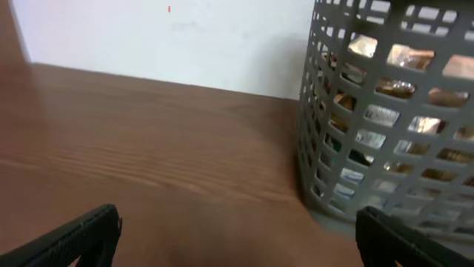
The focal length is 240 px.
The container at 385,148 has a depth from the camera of 203 millimeters.
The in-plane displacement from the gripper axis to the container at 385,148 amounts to 125 millimeters right and 28 millimeters down.
